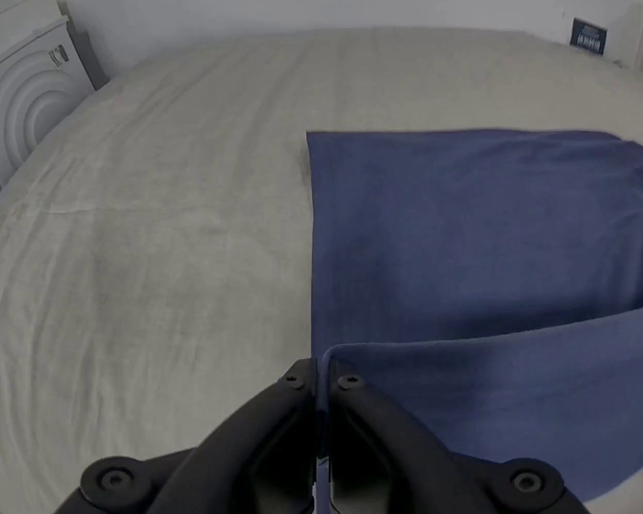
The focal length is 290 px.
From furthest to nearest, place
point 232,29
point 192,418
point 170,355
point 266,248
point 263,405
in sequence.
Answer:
point 232,29 → point 266,248 → point 170,355 → point 192,418 → point 263,405

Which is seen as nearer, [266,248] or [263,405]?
[263,405]

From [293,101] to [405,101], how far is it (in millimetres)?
153

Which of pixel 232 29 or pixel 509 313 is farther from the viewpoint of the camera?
pixel 232 29

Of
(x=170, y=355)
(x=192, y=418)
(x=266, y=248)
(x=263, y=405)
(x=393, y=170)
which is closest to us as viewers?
(x=263, y=405)

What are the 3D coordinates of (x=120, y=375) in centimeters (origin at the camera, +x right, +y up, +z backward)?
(-15.3, -9.4, -17.9)

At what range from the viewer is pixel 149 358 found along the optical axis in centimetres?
18.6

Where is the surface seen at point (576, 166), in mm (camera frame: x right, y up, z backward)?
(294, 97, -240)

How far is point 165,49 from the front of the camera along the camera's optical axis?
791mm

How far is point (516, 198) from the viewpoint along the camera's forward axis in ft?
0.74

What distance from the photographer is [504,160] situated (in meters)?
0.25

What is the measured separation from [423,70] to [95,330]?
556 mm

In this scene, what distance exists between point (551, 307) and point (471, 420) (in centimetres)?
10.3

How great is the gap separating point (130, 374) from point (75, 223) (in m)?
0.23

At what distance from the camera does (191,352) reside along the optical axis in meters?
0.19

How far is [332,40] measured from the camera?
559mm

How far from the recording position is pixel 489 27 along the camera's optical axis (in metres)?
0.63

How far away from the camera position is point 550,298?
0.564 feet

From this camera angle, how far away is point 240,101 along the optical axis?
389 mm

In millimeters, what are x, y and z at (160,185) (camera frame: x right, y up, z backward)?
(-184, 78, -293)

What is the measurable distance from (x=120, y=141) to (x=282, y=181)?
339 millimetres

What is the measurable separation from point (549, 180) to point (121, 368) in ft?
1.39

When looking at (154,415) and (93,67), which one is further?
(93,67)
